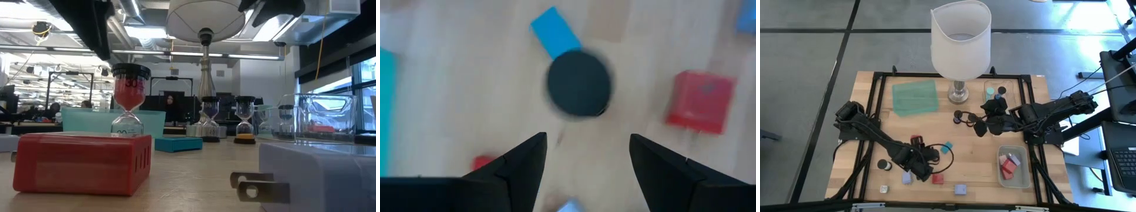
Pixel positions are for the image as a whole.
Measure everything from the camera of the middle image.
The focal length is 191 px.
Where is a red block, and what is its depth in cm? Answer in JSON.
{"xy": [700, 101], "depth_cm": 18.0}
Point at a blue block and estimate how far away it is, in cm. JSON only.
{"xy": [555, 32], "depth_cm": 21.6}
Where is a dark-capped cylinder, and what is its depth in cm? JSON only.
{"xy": [578, 82], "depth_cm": 12.6}
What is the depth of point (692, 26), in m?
0.209
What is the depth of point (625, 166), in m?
0.214
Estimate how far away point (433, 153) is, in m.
0.250
